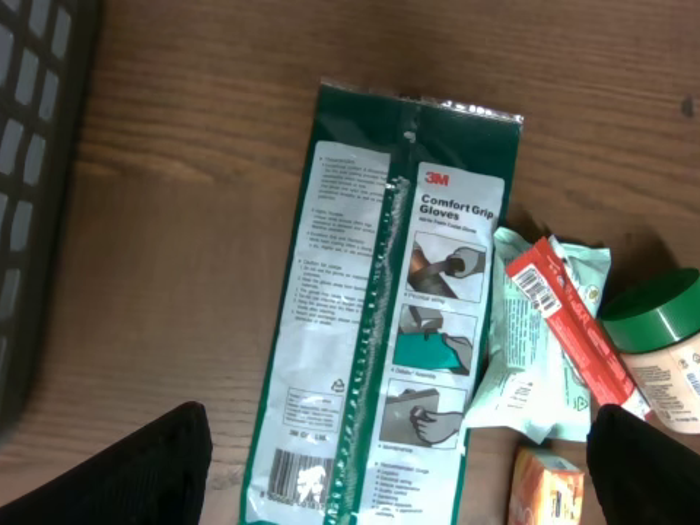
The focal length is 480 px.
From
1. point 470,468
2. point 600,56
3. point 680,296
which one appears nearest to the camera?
point 680,296

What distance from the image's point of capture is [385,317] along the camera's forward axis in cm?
30.0

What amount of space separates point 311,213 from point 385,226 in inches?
1.91

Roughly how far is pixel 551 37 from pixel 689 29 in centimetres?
10.9

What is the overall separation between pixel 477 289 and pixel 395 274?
0.179 feet

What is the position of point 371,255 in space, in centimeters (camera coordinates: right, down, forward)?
(1.4, -0.4, 30.4)

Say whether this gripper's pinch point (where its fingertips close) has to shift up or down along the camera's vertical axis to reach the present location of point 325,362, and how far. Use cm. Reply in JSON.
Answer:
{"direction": "down", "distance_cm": 2.8}

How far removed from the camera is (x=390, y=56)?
0.328m

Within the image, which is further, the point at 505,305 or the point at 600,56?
the point at 600,56

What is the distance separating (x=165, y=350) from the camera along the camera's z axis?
0.313 metres

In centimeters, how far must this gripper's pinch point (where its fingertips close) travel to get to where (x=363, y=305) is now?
20.7

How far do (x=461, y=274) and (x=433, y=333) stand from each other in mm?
42

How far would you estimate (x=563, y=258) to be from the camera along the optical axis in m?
0.285

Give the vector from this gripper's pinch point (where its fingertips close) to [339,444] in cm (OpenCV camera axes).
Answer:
(-1.5, 7.8, 19.8)

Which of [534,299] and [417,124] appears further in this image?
[417,124]

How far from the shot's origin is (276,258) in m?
0.317

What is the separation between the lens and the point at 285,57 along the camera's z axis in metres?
0.328

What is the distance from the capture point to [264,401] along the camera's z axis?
0.301 m

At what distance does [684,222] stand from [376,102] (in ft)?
0.775

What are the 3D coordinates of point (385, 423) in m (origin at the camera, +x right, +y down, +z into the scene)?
(0.023, 0.100, 0.294)

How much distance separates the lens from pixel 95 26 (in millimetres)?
324

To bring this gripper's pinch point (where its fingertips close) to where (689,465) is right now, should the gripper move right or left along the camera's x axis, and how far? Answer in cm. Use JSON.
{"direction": "right", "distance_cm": 3.9}

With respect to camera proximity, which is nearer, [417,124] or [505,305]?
[505,305]

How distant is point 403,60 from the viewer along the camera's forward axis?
12.92 inches

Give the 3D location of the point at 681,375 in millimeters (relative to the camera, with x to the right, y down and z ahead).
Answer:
(189, 65, 252)

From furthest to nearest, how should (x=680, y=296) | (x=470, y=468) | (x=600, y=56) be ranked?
(x=600, y=56) → (x=470, y=468) → (x=680, y=296)

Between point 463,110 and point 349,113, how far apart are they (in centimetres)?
7.8
